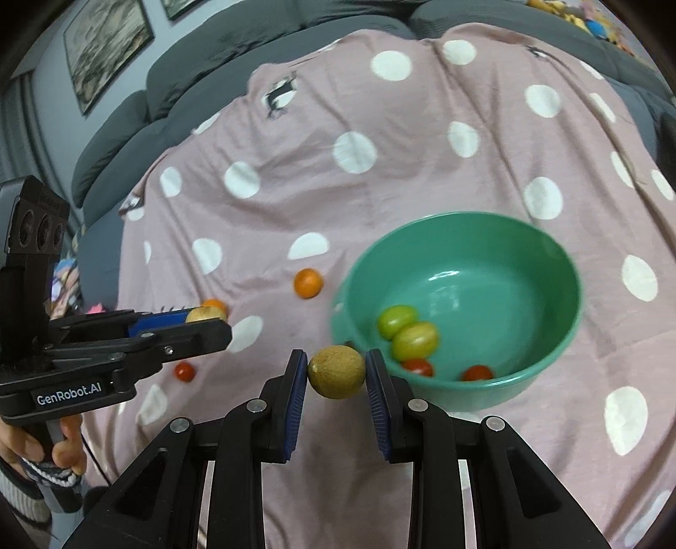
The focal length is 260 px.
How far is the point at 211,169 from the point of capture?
1.324 ft

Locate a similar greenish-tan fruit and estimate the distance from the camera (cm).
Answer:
[337,373], 10.6 cm

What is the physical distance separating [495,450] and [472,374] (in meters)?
0.14

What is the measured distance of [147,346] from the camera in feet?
0.29

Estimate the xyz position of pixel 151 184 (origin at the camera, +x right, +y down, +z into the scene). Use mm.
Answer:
(-417, -238, 444)

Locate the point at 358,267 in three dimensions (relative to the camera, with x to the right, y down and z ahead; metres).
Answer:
(0.020, -0.020, 0.239)

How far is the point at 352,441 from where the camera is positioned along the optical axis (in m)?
0.17

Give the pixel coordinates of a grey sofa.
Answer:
(127, 127)

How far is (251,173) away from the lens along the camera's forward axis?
1.293 feet

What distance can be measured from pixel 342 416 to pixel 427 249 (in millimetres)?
193

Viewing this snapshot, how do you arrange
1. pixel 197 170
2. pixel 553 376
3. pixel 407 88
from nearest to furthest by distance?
pixel 553 376 < pixel 407 88 < pixel 197 170

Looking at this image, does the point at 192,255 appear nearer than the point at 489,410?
No

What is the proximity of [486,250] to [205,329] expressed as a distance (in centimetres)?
27.2

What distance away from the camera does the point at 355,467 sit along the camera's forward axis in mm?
160

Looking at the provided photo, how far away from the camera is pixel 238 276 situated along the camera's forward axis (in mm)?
417

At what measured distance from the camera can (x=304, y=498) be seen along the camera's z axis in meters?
0.15

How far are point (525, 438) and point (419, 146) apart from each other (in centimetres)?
41.2

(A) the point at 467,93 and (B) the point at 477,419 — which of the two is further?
(A) the point at 467,93

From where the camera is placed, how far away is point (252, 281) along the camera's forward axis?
1.343ft
